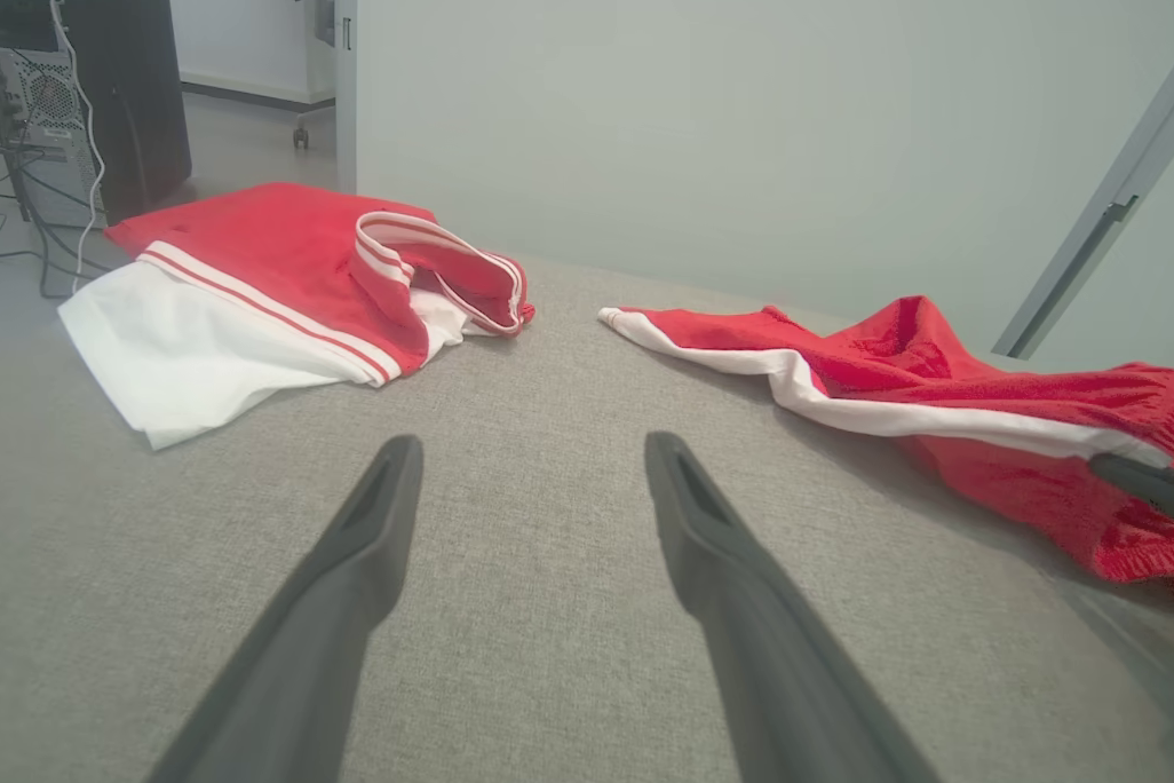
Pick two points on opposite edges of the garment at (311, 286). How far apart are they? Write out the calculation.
Physical size: about 20.5 cm
Edge pixels: (79, 352), (466, 243)
Apparent size = sqrt((466 - 79)^2 + (352 - 243)^2) = 402 px
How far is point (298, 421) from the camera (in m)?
0.27
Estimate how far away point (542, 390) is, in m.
0.31
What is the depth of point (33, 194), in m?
1.16
